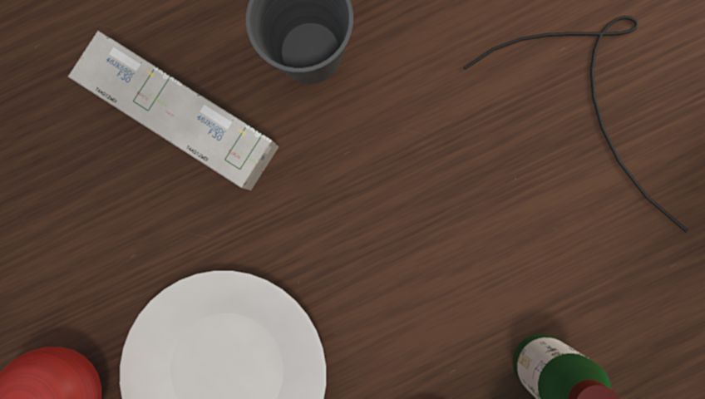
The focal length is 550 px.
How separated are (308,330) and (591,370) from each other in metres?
0.218

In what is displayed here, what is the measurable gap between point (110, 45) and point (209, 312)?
0.240m

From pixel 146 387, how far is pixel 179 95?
0.249 meters

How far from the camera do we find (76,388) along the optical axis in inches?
16.67

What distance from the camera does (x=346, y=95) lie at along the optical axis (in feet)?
1.585

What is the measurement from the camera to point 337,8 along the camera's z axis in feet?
1.423

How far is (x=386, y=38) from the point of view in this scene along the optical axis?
1.589 ft

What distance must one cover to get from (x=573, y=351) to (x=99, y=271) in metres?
0.400

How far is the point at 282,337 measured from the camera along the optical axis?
0.468 meters

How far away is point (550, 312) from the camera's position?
470 mm

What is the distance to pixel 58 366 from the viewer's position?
0.424 m

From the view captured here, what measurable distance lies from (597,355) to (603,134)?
190 millimetres

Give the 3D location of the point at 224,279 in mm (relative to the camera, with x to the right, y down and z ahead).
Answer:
(-109, 68, 462)

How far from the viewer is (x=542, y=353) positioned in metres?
0.418

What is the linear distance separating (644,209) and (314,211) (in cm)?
28.6

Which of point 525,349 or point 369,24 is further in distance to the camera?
point 369,24

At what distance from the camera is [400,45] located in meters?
0.484

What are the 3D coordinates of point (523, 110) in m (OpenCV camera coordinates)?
(0.150, -0.078, 0.478)

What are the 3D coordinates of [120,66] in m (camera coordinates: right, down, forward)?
(-0.192, -0.110, 0.452)
